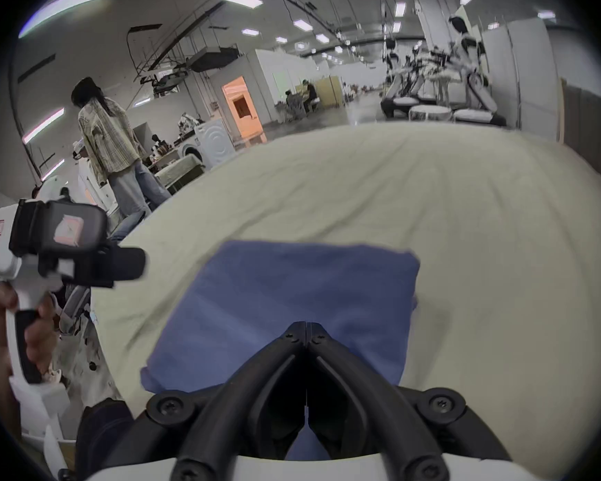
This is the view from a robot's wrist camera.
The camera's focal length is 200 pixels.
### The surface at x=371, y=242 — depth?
Estimated at 218 mm.

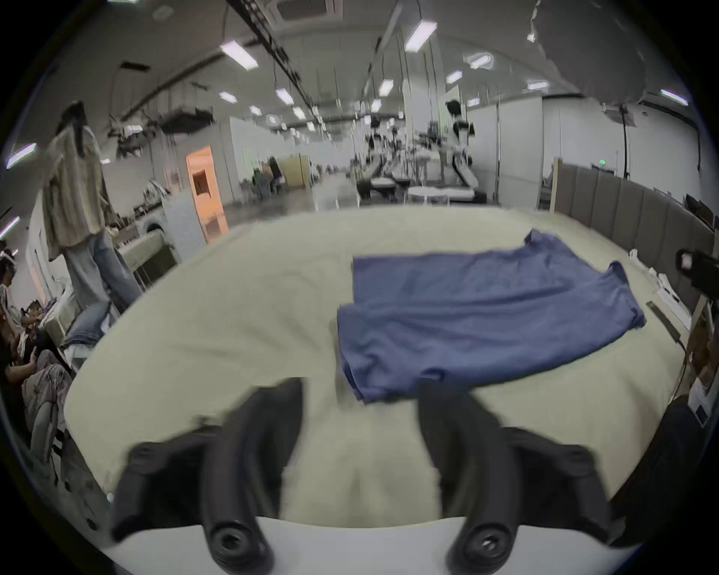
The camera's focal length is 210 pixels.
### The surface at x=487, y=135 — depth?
Estimated at 2612 mm.

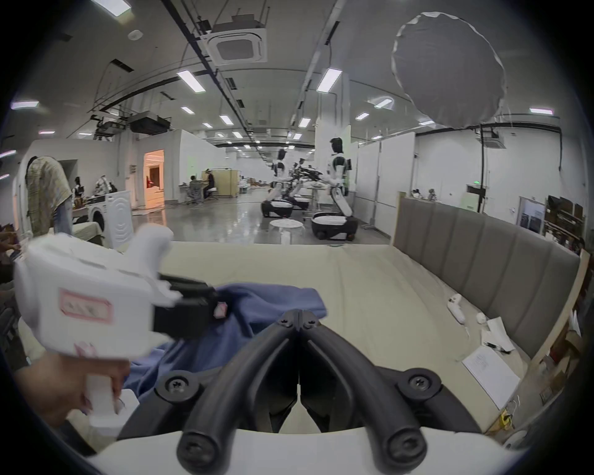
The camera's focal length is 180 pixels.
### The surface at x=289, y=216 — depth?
Estimated at 3999 mm.

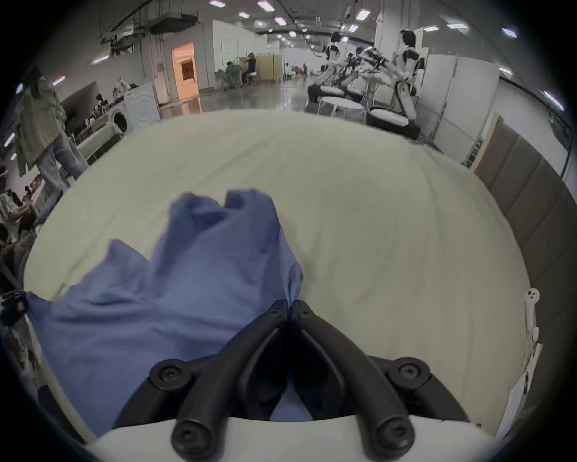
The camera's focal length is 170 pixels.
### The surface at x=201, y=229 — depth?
Estimated at 185 mm.

